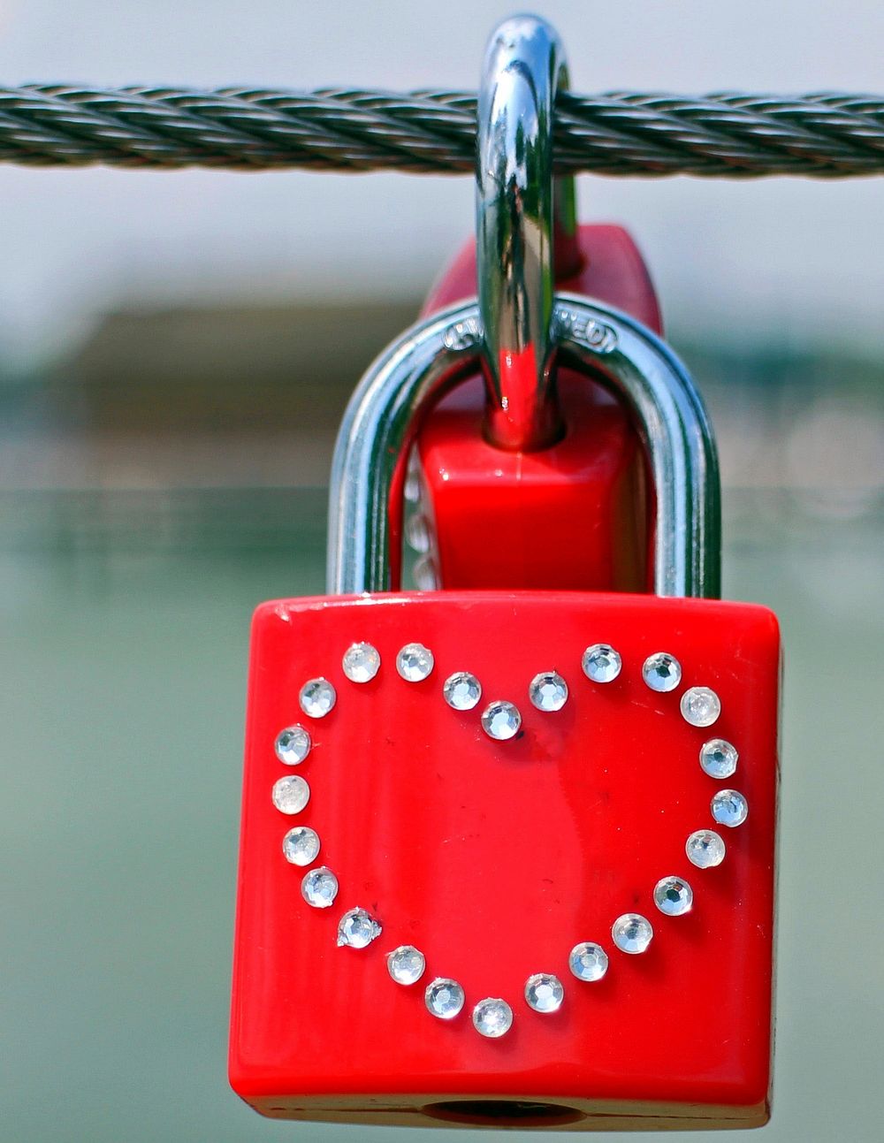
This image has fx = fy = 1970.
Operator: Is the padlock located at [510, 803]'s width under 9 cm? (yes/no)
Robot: yes
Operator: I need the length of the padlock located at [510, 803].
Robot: roughly 6.2 cm
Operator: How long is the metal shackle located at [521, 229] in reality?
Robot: roughly 3.3 cm
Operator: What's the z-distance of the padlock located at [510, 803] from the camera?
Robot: roughly 14.6 cm
